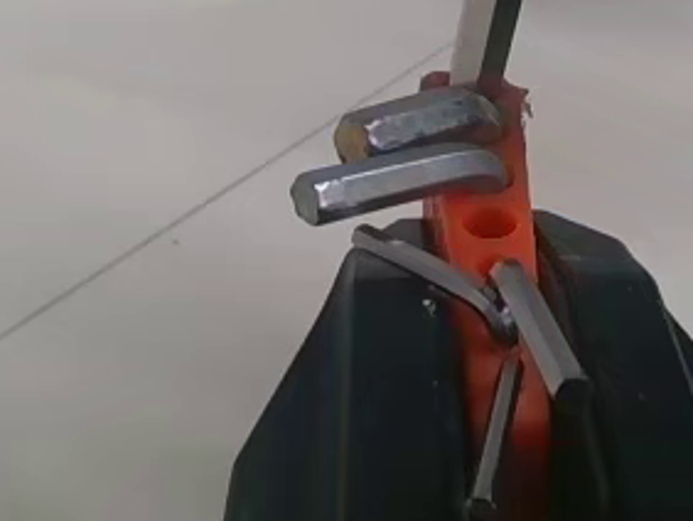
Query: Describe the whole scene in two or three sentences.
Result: An orange-red plastic holder with several silver hex keys sticking out of it sits between two dark gripper fingers. Behind it is a plain, pale surface with a thin dark line running diagonally across it.
Query: Measured from the camera, is the spot at 561,246 farther than the spot at 200,205? Write 1 for yes and 0 for no.
Result: 0
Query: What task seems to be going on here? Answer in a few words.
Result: Gripping a hex key holder
Query: depth of the orange-red plastic hex key holder near 482,242
Result: about 8.3 cm
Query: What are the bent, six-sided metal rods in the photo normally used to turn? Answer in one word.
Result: Screws
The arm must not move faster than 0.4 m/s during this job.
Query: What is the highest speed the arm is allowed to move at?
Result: The arm may move at up to 0.4 m/s.
